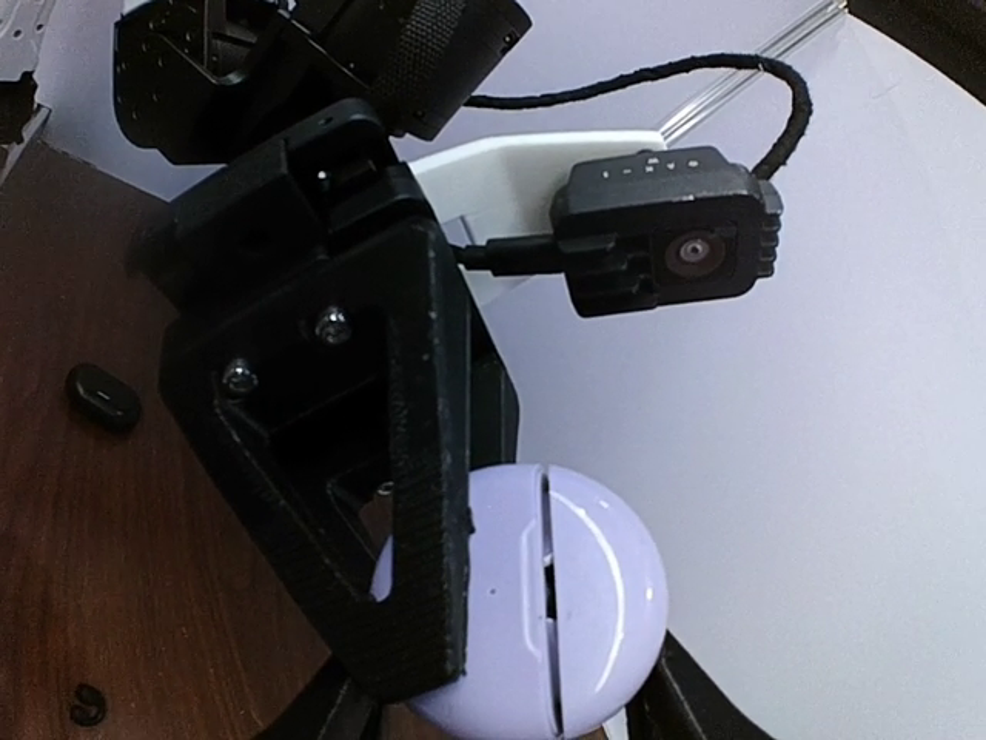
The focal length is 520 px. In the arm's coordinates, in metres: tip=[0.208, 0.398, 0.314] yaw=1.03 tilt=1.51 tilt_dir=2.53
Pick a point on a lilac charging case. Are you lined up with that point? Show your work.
Lilac charging case: at (556, 663)
Going straight down, the gripper lands at: (509, 647)
Offset right in the image ≈ -0.010 m (measured parallel to the ground, though from here the point appears right of the landing spot)
Offset up in the image ≈ -0.016 m
Image right, in the arm's axes = (cos(yaw), sin(yaw)) = (cos(1.03), sin(1.03)) = (0.515, 0.857)
Image up, in the arm's axes = (-sin(yaw), cos(yaw)) = (-0.857, 0.515)
Move = offset right × image right + offset up × image up = -0.010 × (0.515, 0.857) + (-0.016) × (-0.857, 0.515) = (0.009, -0.017) m
Goal = tip + move = (0.208, 0.398) + (0.009, -0.017) = (0.217, 0.381) m
Distance to move = √(0.009² + (-0.017)²) = 0.019 m
Lined up (within 0.02 m)? 0.019 < 0.02, so yes
